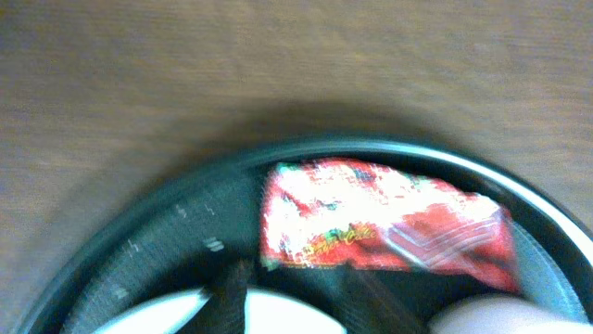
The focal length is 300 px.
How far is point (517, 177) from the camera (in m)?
0.151
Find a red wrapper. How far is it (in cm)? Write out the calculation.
Pixel: (365, 214)
Edges: (263, 208), (510, 233)
Size in pixels = sqrt((510 - 263)**2 + (233 - 208)**2) = 248 px
Real size ~ 13.6 cm
Distance from the camera = focal length * real size / size in pixels = 300 * 13.6 / 248 = 16.5 cm
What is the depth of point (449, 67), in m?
0.162
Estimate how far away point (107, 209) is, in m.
0.157
